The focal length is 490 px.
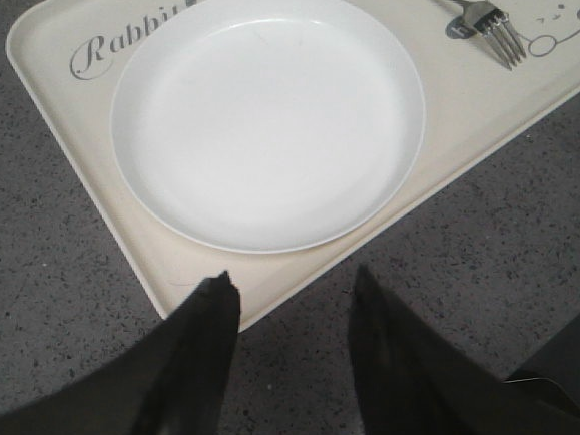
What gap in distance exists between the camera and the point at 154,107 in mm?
310

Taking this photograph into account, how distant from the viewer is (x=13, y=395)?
0.254 meters

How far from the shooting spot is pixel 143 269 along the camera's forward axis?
0.878 ft

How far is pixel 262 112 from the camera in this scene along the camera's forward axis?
1.014 ft

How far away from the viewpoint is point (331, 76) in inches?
12.47

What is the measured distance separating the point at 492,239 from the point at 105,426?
252mm

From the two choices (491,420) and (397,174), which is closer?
(491,420)

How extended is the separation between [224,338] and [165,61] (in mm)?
248

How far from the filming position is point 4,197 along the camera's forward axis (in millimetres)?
297

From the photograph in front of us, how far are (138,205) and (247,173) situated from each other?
2.61 inches

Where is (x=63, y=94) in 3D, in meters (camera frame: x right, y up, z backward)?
(-0.148, 0.080, -0.322)

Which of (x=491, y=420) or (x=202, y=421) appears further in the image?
(x=202, y=421)

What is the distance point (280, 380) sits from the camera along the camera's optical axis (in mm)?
252

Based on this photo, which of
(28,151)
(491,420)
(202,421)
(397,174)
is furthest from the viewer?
(28,151)

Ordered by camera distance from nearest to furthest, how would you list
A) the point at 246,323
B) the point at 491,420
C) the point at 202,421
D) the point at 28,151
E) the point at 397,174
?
the point at 491,420 → the point at 202,421 → the point at 246,323 → the point at 397,174 → the point at 28,151

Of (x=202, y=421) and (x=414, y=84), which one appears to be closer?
(x=202, y=421)

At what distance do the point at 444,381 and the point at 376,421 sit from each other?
0.108ft

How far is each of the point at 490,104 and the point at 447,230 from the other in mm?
90

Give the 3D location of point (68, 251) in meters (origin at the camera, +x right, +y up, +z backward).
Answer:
(-0.125, -0.019, -0.282)

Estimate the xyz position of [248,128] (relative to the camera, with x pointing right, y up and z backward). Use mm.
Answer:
(-26, 55, -305)

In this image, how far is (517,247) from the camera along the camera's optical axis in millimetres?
274

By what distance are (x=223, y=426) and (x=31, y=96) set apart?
22.9 centimetres

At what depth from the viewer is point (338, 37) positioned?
325 mm
